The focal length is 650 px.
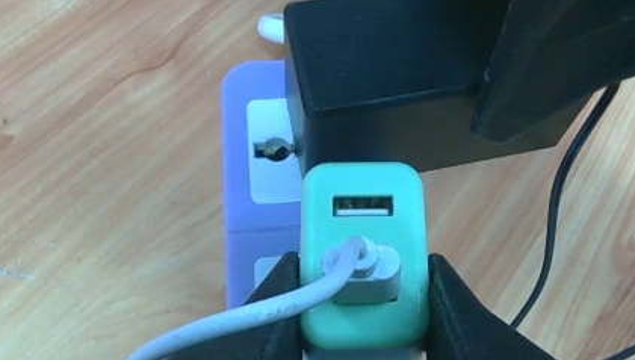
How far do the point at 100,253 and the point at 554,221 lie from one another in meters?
0.15

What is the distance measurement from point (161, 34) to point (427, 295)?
0.536ft

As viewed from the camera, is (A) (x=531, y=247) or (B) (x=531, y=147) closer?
(B) (x=531, y=147)

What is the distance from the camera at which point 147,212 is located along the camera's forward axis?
0.702ft

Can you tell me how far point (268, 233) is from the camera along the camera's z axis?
7.02 inches

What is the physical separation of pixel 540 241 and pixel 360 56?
0.12 metres

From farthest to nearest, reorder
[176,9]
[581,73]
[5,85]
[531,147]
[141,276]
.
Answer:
1. [176,9]
2. [5,85]
3. [141,276]
4. [531,147]
5. [581,73]

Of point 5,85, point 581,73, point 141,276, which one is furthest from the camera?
point 5,85

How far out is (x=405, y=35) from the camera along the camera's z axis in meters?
0.14

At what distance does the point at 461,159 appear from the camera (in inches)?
6.32

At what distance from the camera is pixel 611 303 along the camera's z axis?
8.57 inches

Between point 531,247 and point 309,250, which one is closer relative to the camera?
point 309,250

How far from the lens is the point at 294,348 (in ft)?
0.32

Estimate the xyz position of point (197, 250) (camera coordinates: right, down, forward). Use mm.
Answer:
(-37, 22, 210)

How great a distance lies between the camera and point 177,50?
243 millimetres

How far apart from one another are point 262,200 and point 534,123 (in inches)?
3.09

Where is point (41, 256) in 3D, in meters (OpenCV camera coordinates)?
(-0.083, 0.023, 0.204)

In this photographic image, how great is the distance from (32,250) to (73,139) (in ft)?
0.13

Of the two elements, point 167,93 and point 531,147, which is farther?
point 167,93

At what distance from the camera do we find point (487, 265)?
0.22 meters

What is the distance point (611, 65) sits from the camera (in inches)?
5.02

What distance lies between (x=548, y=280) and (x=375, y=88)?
0.392 ft

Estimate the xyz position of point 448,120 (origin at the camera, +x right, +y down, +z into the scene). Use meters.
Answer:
(0.029, -0.013, 0.143)
